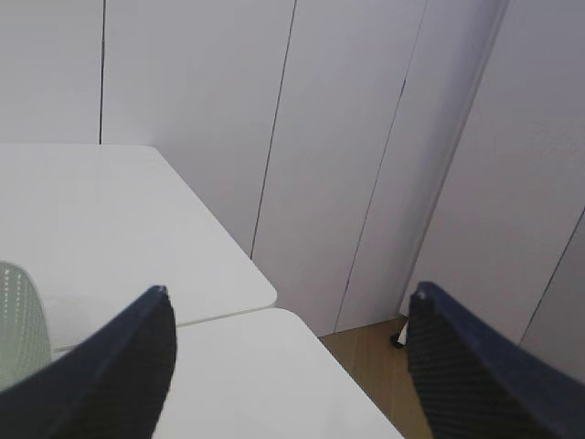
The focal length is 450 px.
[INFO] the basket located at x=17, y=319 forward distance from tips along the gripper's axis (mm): 203
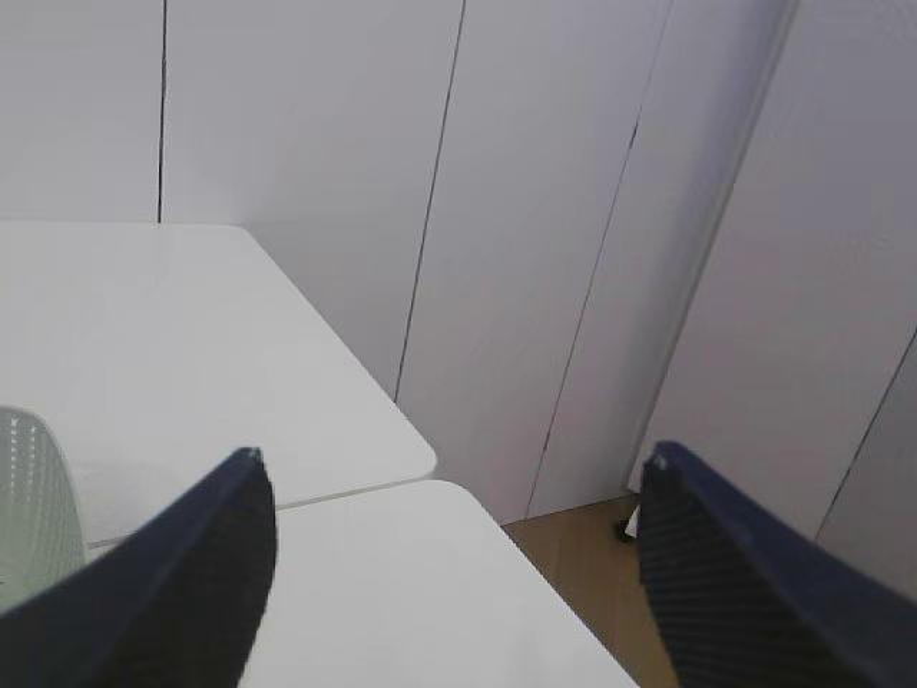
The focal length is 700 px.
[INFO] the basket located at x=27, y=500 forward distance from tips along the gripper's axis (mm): 206
